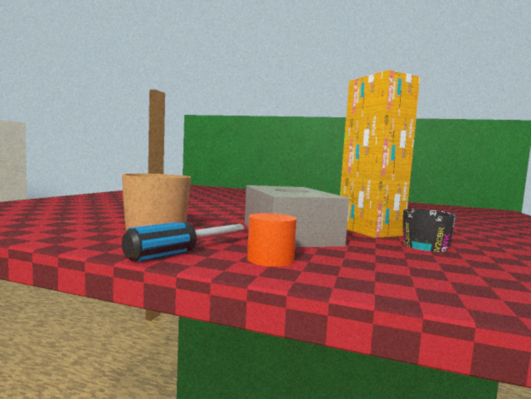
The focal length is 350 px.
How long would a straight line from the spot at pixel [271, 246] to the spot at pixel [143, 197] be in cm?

about 15cm

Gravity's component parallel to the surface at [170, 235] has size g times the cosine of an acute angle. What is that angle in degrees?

about 38°

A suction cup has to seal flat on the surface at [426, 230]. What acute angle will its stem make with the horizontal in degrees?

about 6°

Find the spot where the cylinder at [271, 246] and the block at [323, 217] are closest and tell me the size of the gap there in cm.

about 2cm

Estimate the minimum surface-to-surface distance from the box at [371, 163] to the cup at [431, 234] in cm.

about 2cm

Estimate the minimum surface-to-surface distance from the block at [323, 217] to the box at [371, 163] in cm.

about 4cm

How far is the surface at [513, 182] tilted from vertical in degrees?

about 0°

